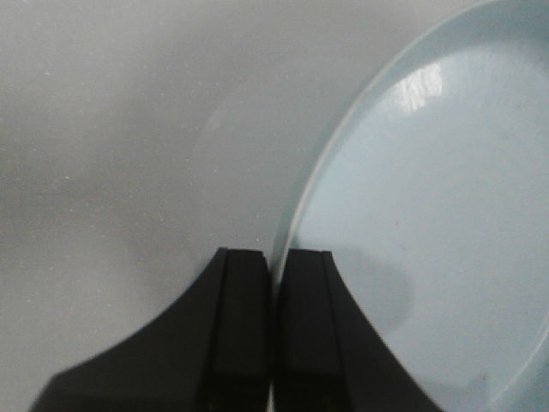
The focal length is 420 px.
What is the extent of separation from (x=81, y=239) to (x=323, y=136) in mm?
111

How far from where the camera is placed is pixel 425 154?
5.72 inches

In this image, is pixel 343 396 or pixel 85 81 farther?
pixel 85 81

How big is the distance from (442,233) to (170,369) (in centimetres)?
11.8

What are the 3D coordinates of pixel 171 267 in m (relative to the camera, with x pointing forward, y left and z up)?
(0.181, 0.044, -0.035)

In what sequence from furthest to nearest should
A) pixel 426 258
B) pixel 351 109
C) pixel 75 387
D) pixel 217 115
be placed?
1. pixel 217 115
2. pixel 426 258
3. pixel 351 109
4. pixel 75 387

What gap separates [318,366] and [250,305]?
23mm

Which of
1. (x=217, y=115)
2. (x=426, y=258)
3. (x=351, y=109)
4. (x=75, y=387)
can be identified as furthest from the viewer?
(x=217, y=115)

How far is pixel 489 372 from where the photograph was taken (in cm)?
17.8

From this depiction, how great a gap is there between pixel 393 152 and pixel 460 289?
65mm

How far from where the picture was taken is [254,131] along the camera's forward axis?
0.600 ft

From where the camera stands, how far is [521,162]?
0.162m

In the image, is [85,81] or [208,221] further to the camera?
[208,221]

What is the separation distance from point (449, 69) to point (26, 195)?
15.7 centimetres

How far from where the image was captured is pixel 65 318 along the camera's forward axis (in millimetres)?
170

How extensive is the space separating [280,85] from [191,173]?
2.14 inches

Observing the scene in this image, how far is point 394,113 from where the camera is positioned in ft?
0.452

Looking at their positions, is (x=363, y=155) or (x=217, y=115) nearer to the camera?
(x=363, y=155)

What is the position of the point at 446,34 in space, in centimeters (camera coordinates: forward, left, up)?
(13.2, -5.3, 4.7)

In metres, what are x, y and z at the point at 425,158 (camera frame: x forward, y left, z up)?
(0.146, -0.052, 0.010)

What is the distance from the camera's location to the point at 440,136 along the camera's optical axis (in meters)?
0.146

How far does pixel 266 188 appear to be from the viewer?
0.188 meters

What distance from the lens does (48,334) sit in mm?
169
